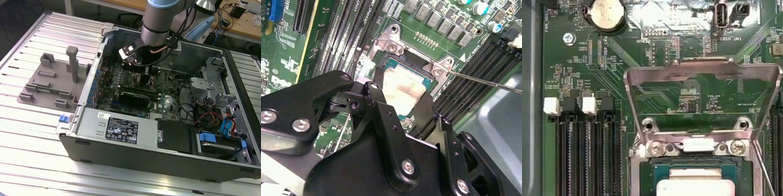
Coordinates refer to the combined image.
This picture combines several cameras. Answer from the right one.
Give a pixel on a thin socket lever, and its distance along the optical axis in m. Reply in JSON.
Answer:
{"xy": [771, 184], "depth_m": 0.143}

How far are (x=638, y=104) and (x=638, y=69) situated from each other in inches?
0.81

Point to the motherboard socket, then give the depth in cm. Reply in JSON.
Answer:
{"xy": [692, 149], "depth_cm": 16.0}

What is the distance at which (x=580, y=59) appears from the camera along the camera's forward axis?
6.85 inches

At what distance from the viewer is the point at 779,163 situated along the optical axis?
6.21 inches

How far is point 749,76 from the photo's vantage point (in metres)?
0.164

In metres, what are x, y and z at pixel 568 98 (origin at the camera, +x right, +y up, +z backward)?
(-0.045, 0.000, -0.156)

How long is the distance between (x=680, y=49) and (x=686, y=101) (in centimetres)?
3.2

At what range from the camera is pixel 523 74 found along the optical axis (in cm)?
16.2

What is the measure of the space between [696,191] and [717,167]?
0.060 ft

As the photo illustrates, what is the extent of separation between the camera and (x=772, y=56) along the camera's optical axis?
0.163 metres

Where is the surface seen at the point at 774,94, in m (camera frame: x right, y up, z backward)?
(0.071, 0.002, -0.158)

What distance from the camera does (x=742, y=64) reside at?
164 millimetres

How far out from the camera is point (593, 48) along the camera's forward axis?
0.174 meters

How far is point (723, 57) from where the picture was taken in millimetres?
164

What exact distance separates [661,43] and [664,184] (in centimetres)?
8.1
